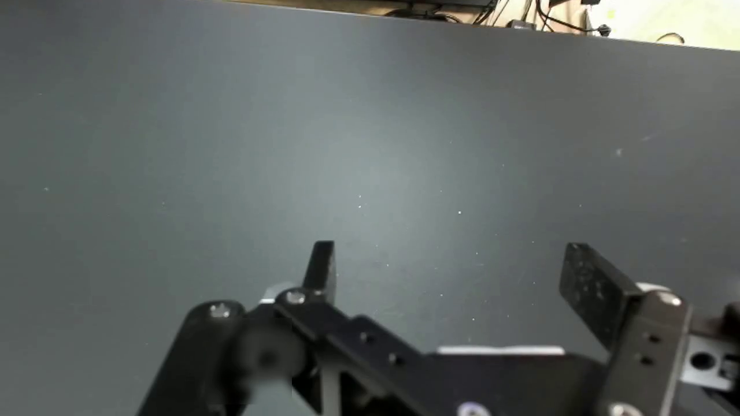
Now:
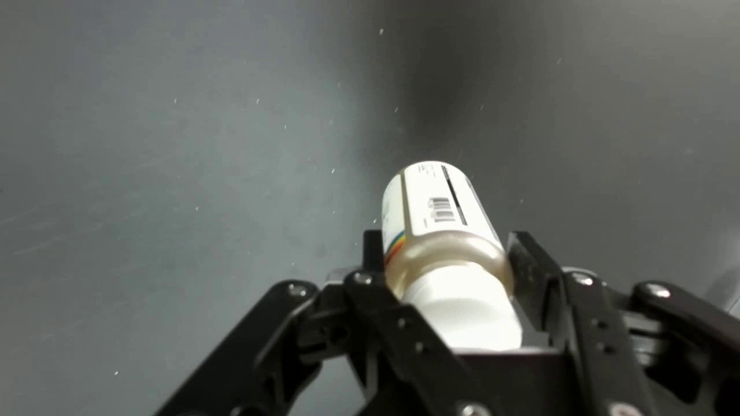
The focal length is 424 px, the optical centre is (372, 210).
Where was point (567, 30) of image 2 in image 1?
[583, 186]
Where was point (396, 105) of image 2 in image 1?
[476, 250]
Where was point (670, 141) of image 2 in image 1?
[670, 236]
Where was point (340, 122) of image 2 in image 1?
[441, 266]
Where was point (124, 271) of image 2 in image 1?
hidden
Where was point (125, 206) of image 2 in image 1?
hidden
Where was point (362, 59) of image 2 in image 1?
[450, 228]
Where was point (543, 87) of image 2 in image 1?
[573, 222]
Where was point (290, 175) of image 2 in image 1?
[414, 303]
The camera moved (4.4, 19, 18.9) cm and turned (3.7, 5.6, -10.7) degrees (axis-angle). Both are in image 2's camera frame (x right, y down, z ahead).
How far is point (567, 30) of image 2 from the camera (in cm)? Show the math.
In image 1: (583, 186)
Lens distortion: small
Corrected for the turn = (583, 186) rotated by (-3.7, -5.6, 10.7) degrees = (532, 248)
Disparity in y = 248 − 30 = 218 px
Pixels from centre = 248 − 210 = 38 px
Depth = (focal length × move down − pixels from centre × move ahead) / disparity = (424 × 19 − 38 × 18.9) / 218 = (8056 − 718.2) / 218 = 7337.8 / 218 = 33.7 cm
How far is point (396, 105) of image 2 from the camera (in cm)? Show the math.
In image 1: (476, 250)
Lens distortion: small
Corrected for the turn = (476, 250) rotated by (-3.7, -5.6, 10.7) degrees = (422, 291)
Disparity in y = 291 − 105 = 186 px
Pixels from centre = 291 − 210 = 81 px
Depth = (focal length × move down − pixels from centre × move ahead) / disparity = (424 × 19 − 81 × 18.9) / 186 = (8056 − 1530.9) / 186 = 6525.1 / 186 = 35.1 cm
